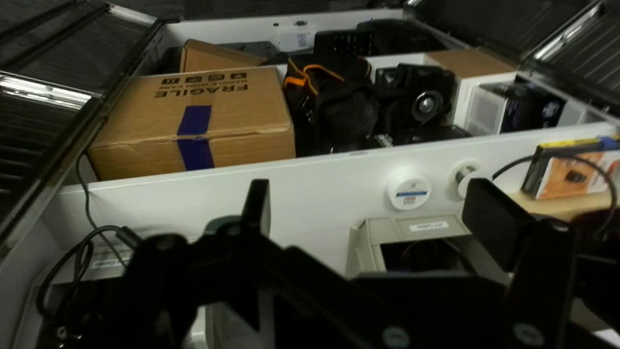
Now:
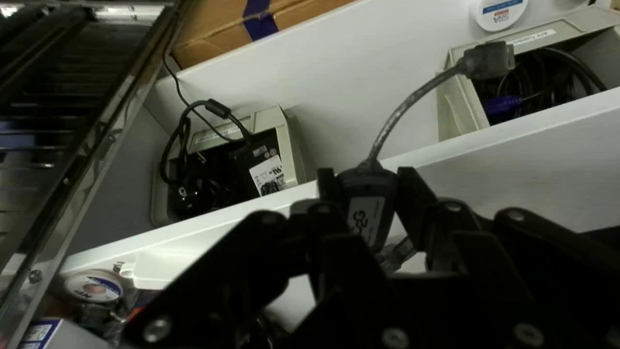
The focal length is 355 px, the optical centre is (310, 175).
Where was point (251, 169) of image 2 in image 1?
hidden
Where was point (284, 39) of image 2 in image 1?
[218, 177]
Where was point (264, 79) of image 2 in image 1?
[188, 207]
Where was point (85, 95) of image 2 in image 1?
out of view
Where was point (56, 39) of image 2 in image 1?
out of view
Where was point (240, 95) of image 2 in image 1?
[156, 217]
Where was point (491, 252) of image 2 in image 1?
on the gripper
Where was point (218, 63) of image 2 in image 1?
[141, 183]
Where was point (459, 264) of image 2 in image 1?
on the gripper
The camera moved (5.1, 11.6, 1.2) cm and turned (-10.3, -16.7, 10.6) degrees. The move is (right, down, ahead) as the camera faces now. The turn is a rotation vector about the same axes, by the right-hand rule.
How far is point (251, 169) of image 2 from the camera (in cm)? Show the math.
In image 1: hidden, so can't triangulate
Depth by eye ≈ 52.8 cm
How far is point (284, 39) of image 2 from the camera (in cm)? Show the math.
In image 1: (218, 177)
Lens distortion: small
Without the rotation = (218, 177) rotated by (10.3, 16.7, -10.6) degrees = (319, 121)
Parallax in y = 121 - 39 = 82 px
Pixels from centre = 121 - 175 = -54 px
Depth = (focal length · move down - pixels from centre · move ahead) / parallax = (355 · 11.6 - (-54) · 1.2) / 82 = (4118 - (-64.8)) / 82 = 4182.8 / 82 = 51.0 cm
